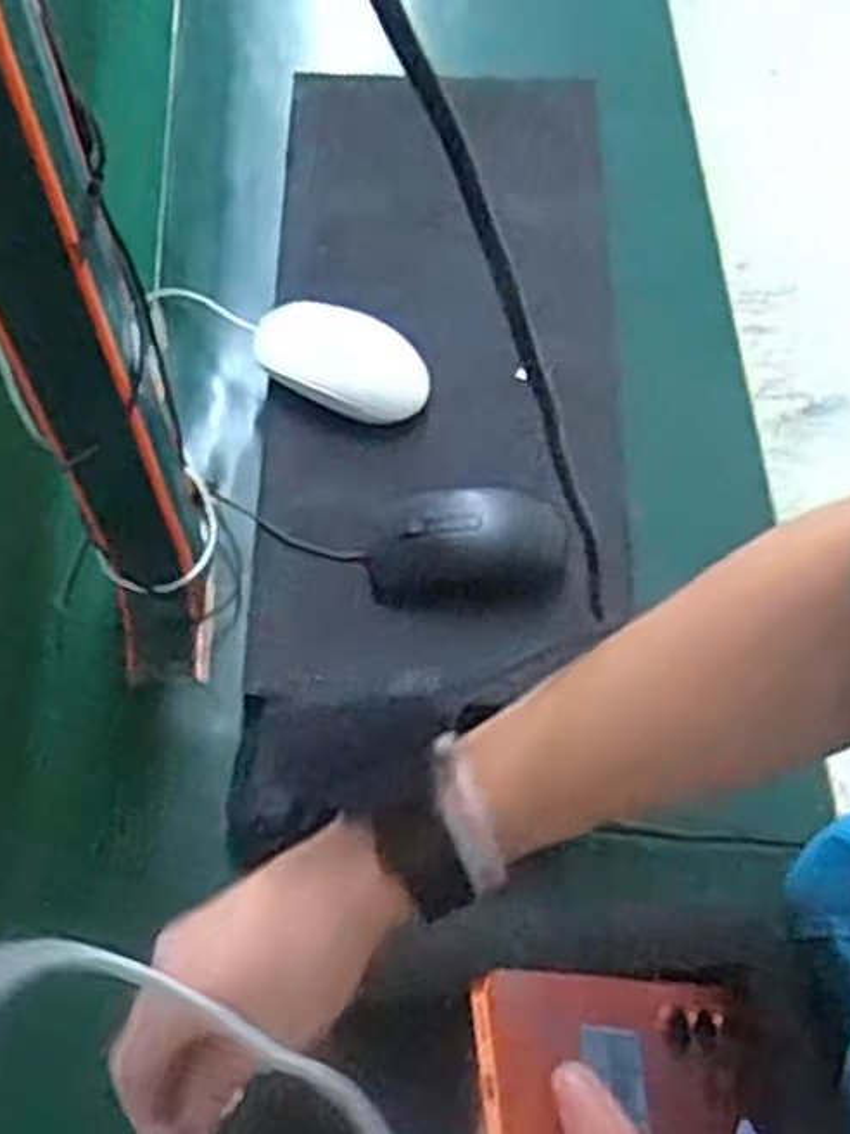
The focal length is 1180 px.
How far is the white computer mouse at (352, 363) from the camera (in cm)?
72.6
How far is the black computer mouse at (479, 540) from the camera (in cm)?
66.6
